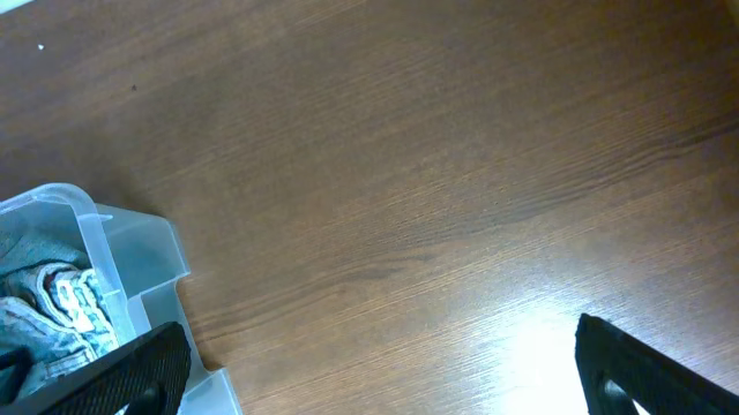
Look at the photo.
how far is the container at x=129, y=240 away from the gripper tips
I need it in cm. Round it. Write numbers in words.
Twenty-eight centimetres
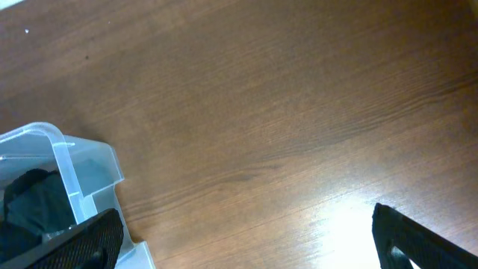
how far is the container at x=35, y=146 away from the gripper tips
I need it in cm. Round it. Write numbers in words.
Thirty-three centimetres
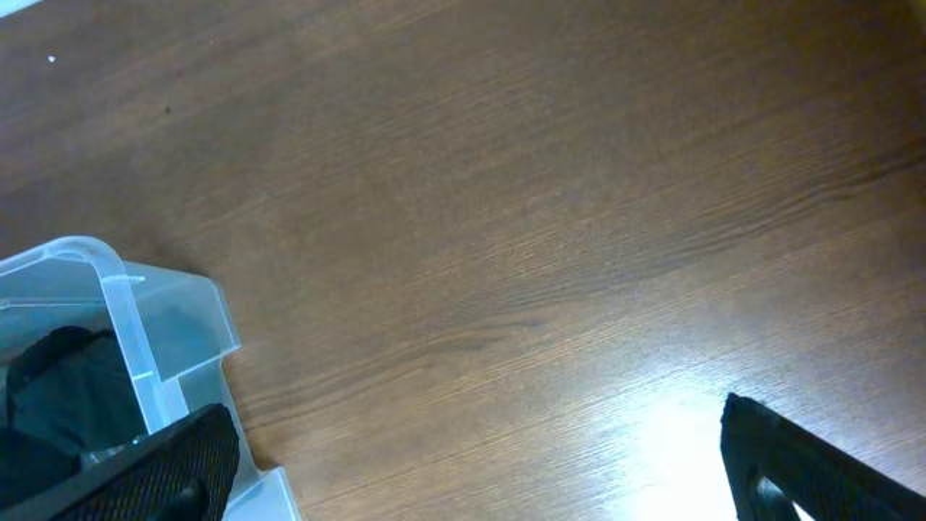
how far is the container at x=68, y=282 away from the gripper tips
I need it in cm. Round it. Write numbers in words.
Thirty-one centimetres
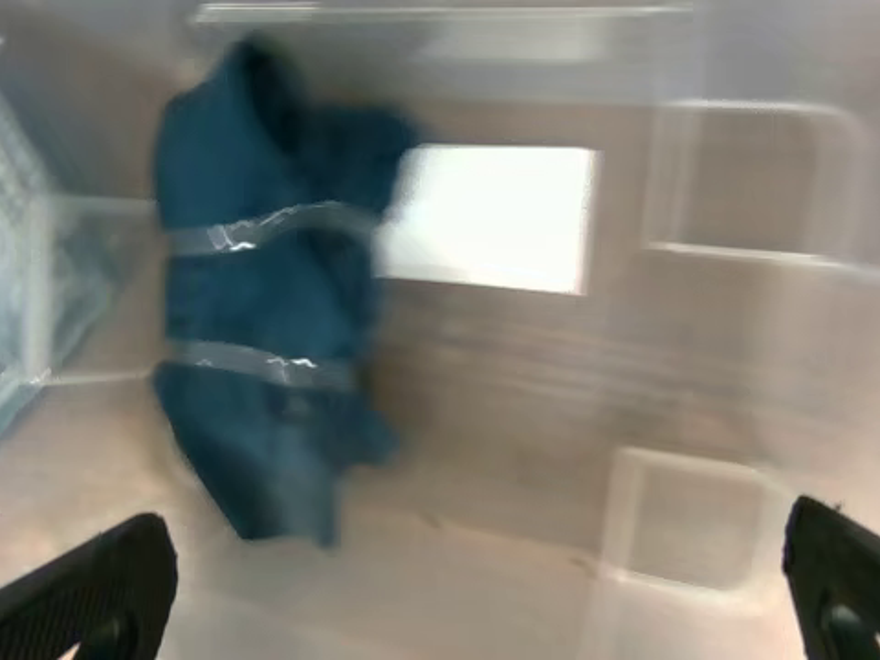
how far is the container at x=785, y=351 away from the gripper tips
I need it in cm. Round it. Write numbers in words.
Twenty-five centimetres
